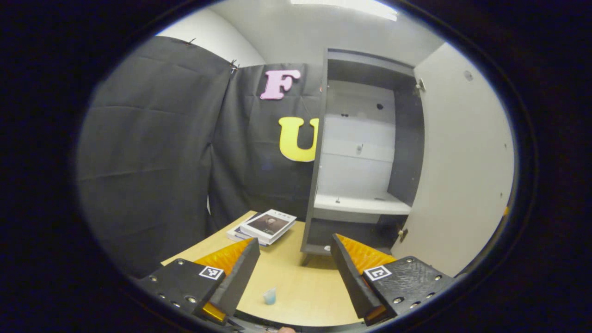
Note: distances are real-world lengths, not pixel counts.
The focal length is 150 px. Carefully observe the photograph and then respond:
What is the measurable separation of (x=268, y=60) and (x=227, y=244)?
325.8 centimetres

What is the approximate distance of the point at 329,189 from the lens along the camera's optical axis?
62.7cm

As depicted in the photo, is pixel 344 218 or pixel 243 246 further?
pixel 344 218

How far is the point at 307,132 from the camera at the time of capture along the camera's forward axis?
0.92 meters

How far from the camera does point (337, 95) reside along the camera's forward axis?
659mm

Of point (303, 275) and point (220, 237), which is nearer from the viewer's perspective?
point (303, 275)

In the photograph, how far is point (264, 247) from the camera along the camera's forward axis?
0.62 m

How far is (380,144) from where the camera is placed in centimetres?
63.8

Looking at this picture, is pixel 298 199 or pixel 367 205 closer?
pixel 367 205

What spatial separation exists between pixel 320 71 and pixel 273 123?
655mm

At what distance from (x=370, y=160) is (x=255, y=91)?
993mm

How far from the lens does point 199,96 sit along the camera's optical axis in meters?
0.78

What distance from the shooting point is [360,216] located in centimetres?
66.5

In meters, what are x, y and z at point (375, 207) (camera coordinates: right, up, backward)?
(0.257, -0.144, -0.413)

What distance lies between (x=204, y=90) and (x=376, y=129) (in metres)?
1.20

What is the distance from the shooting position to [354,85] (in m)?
0.63

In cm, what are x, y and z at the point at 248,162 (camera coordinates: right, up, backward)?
(-33.0, 5.1, -98.8)
